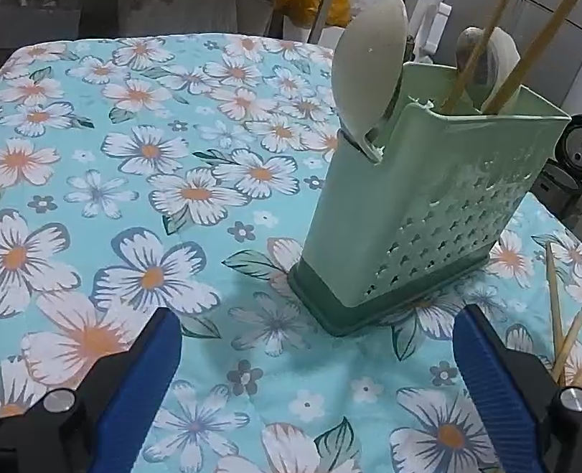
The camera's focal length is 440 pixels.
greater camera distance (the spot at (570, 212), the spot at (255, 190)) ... The spot at (570, 212).
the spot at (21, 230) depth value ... 227 mm.
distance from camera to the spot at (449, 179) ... 208 mm.
